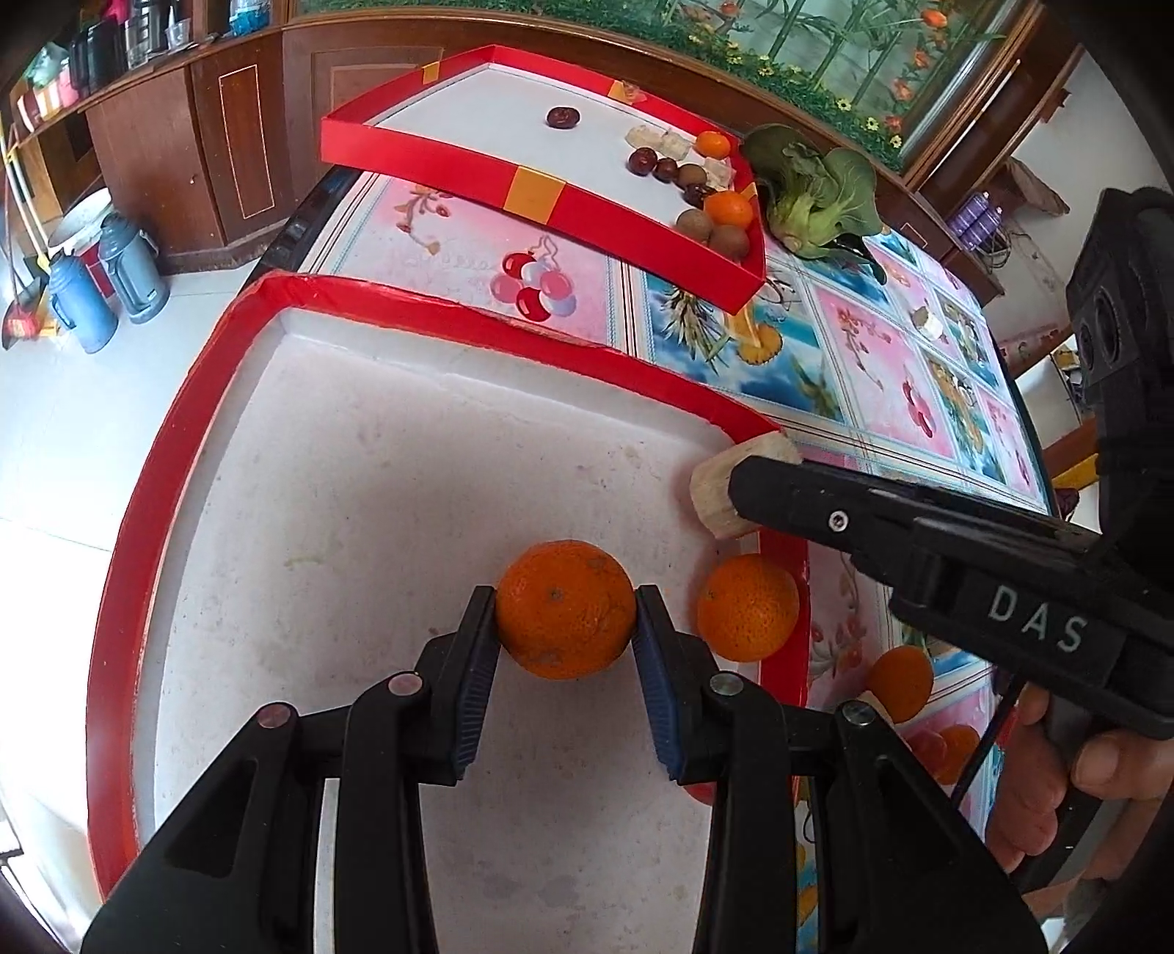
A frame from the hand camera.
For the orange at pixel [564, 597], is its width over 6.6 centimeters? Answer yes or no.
No.
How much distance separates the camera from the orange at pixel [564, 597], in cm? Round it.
Approximately 10 centimeters.
